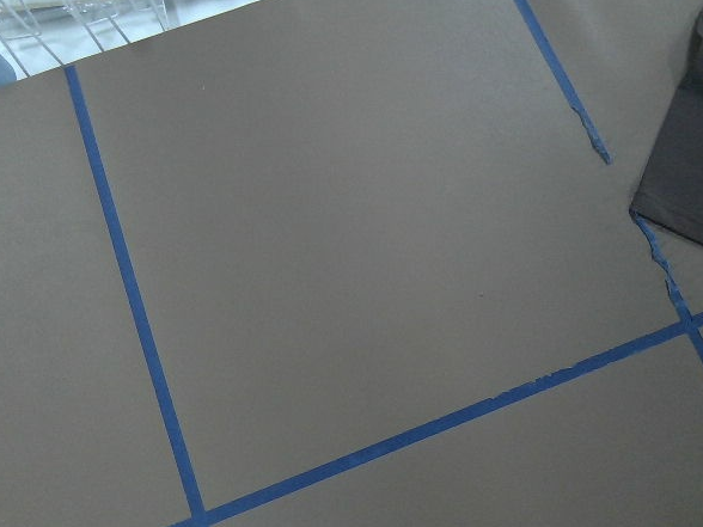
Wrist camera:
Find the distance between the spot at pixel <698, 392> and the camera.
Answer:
About 426 millimeters.
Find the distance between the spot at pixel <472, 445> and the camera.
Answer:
About 418 millimeters.
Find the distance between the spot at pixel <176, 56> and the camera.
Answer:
About 497 millimeters.
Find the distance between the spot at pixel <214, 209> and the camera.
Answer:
About 463 millimeters.
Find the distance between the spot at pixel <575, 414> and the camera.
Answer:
About 423 millimeters.
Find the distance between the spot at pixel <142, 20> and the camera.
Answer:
About 575 millimeters.
